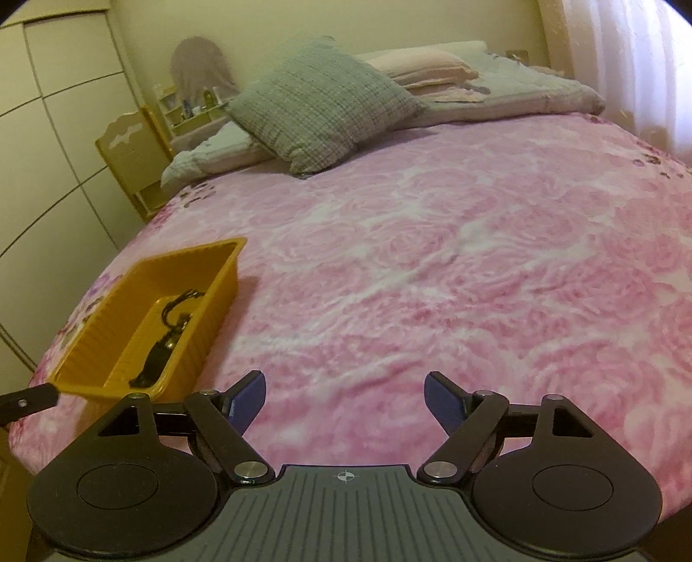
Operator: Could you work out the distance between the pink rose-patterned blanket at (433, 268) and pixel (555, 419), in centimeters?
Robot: Straight line: 30.9 cm.
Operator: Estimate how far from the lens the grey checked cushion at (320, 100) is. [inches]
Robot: Roughly 27.7 in.
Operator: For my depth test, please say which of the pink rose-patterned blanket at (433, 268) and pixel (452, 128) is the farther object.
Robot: The more distant is pixel (452, 128).
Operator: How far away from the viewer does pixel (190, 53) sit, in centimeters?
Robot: I'd say 156.8 cm.
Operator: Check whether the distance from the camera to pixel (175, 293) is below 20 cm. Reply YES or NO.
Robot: NO
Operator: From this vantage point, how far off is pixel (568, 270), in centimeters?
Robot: Around 30.2 cm.
